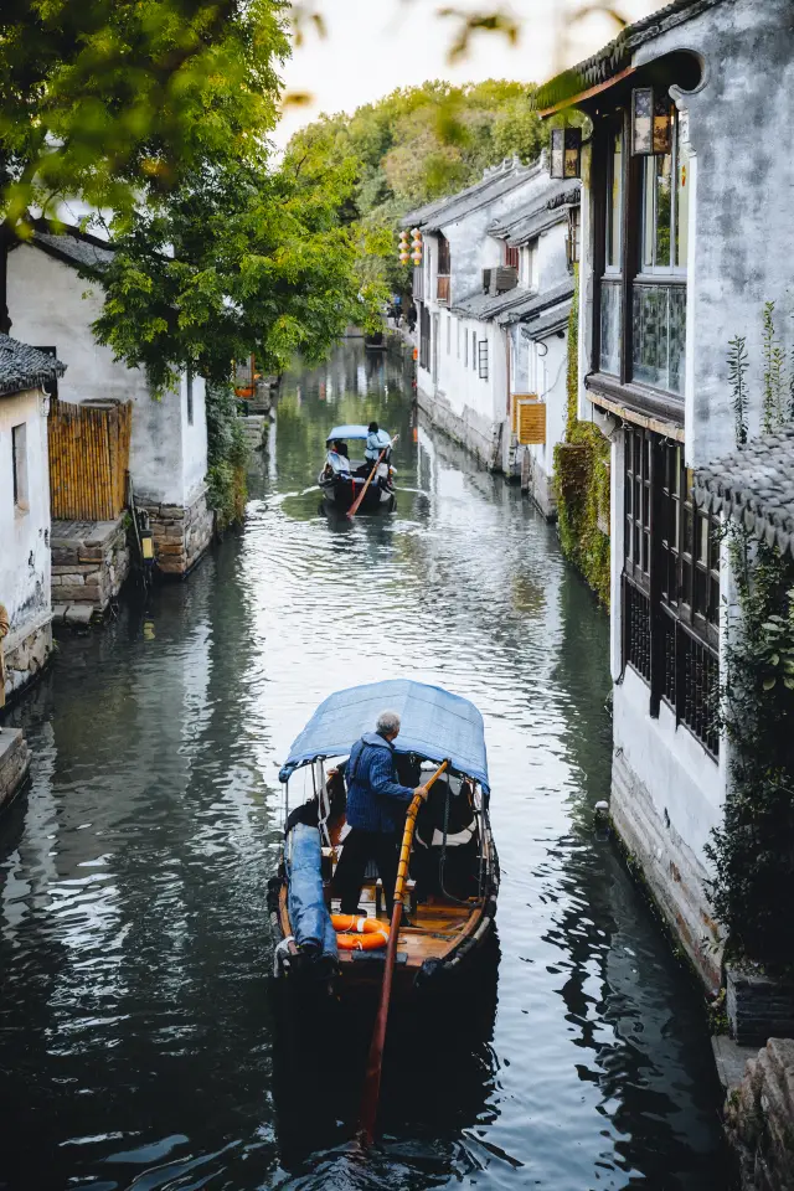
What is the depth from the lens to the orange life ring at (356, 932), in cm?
1006.2
